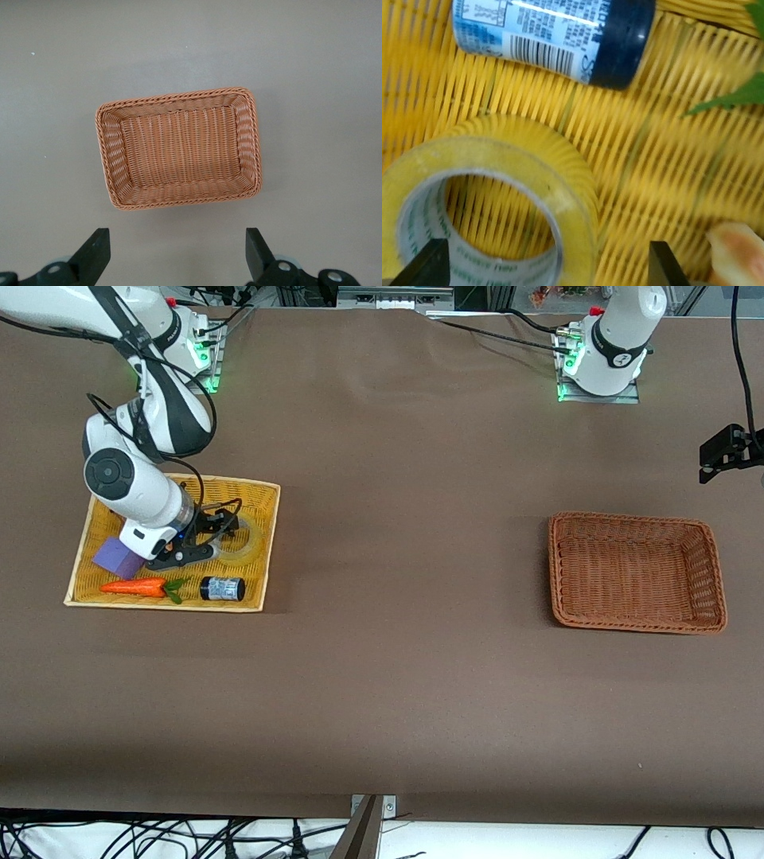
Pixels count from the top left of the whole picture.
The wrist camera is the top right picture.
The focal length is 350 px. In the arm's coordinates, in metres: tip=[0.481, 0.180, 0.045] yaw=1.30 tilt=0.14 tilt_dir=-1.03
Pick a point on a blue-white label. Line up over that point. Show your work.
Blue-white label: pixel (554, 15)
Going straight down, the gripper lands at: (552, 249)
Error right in the image ≈ 0.005 m
Error up in the image ≈ 0.105 m
Image right, in the arm's axes = (cos(yaw), sin(yaw)) = (cos(1.30), sin(1.30)) = (0.267, 0.964)
Image up, in the arm's axes = (-sin(yaw), cos(yaw)) = (-0.964, 0.267)
Move = error right × image right + error up × image up = 0.005 × (0.267, 0.964) + 0.105 × (-0.964, 0.267) = (-0.100, 0.033) m
New position = tip + move = (0.481, 0.180) + (-0.100, 0.033) = (0.381, 0.213) m
Length of the move = √((-0.100)² + 0.033²) = 0.105 m
Lined up already (within 0.02 m)? 0.105 ≥ 0.02, so no
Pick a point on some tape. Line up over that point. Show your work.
Tape: pixel (578, 206)
Going straight down, the gripper lands at: (552, 249)
Error right in the image ≈ 0.013 m
Error up in the image ≈ 0.024 m
Image right, in the arm's axes = (cos(yaw), sin(yaw)) = (cos(1.30), sin(1.30)) = (0.267, 0.964)
Image up, in the arm's axes = (-sin(yaw), cos(yaw)) = (-0.964, 0.267)
Move = error right × image right + error up × image up = 0.013 × (0.267, 0.964) + 0.024 × (-0.964, 0.267) = (-0.020, 0.019) m
New position = tip + move = (0.481, 0.180) + (-0.020, 0.019) = (0.461, 0.199) m
Length of the move = √((-0.020)² + 0.019²) = 0.028 m
Lined up already (within 0.02 m)? 0.028 ≥ 0.02, so no
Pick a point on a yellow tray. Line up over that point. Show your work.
Yellow tray: pixel (690, 77)
Going straight down, the gripper lands at: (552, 249)
Error right in the image ≈ 0.070 m
Error up in the image ≈ 0.077 m
Image right, in the arm's axes = (cos(yaw), sin(yaw)) = (cos(1.30), sin(1.30)) = (0.267, 0.964)
Image up, in the arm's axes = (-sin(yaw), cos(yaw)) = (-0.964, 0.267)
Move = error right × image right + error up × image up = 0.070 × (0.267, 0.964) + 0.077 × (-0.964, 0.267) = (-0.056, 0.088) m
New position = tip + move = (0.481, 0.180) + (-0.056, 0.088) = (0.425, 0.268) m
Length of the move = √((-0.056)² + 0.088²) = 0.104 m
Lined up already (within 0.02 m)? 0.104 ≥ 0.02, so no
